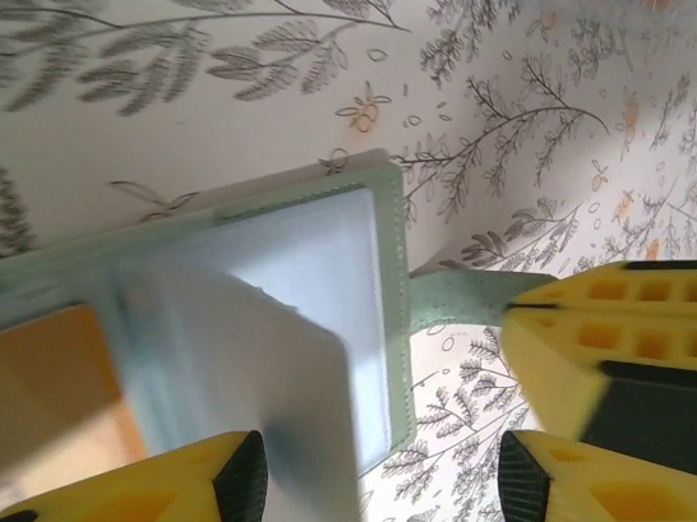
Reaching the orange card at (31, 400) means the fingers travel 3 in to the left, 0 in up and 0 in forward.
